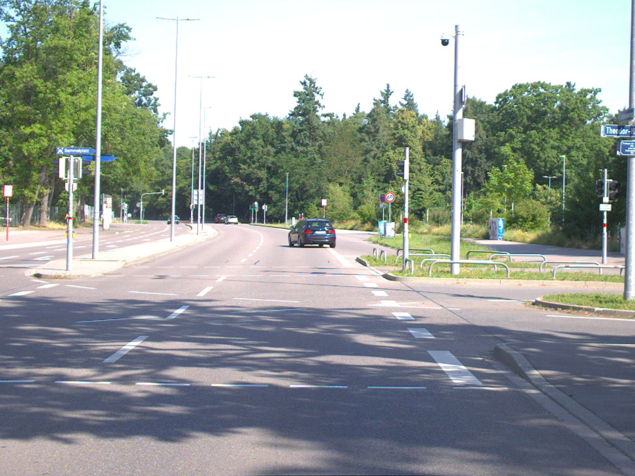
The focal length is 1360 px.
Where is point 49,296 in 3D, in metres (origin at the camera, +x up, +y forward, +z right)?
(-1.09, 25.60, -5.02)

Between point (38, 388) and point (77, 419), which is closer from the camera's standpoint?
point (77, 419)

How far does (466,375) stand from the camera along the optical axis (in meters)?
13.1

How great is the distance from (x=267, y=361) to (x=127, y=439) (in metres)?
4.96

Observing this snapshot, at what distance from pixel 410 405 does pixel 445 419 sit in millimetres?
870

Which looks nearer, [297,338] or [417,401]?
[417,401]

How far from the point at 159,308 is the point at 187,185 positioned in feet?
174

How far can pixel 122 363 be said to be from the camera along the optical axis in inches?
540

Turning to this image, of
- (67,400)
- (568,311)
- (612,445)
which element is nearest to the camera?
(612,445)

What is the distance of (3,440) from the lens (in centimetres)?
906

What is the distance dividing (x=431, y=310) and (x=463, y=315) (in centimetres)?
115

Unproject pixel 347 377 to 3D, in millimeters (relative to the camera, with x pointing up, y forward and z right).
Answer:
(-1303, 12784, 278)

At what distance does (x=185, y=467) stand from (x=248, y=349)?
7.06 meters

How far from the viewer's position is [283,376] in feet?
42.2

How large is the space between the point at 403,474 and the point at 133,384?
4.58 meters

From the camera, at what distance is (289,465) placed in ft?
27.1

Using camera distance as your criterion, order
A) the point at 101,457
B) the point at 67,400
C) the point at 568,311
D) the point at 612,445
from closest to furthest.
1. the point at 101,457
2. the point at 612,445
3. the point at 67,400
4. the point at 568,311

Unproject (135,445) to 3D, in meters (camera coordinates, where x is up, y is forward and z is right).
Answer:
(-1.34, 8.87, -1.18)

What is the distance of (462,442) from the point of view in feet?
30.2

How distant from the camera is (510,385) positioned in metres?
12.4

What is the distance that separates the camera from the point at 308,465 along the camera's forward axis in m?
8.28

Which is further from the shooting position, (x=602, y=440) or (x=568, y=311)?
(x=568, y=311)

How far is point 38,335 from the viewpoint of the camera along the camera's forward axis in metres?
16.9
